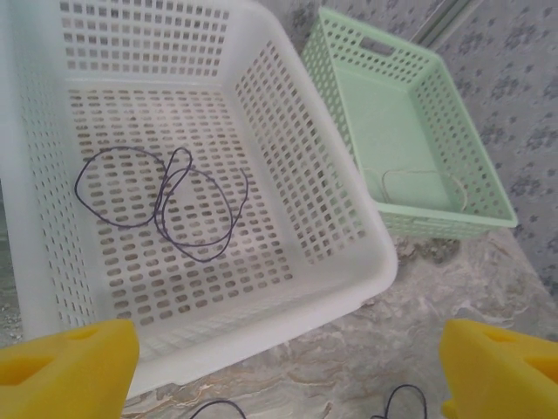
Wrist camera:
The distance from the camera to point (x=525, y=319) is 49.8 centimeters.
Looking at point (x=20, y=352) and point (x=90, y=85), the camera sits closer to point (x=20, y=352).
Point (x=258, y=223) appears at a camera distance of 37.0 centimeters.
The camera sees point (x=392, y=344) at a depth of 38.1 centimeters.
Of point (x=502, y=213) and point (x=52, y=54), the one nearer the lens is point (x=52, y=54).
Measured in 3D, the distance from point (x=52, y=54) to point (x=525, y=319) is 67.6 centimeters.
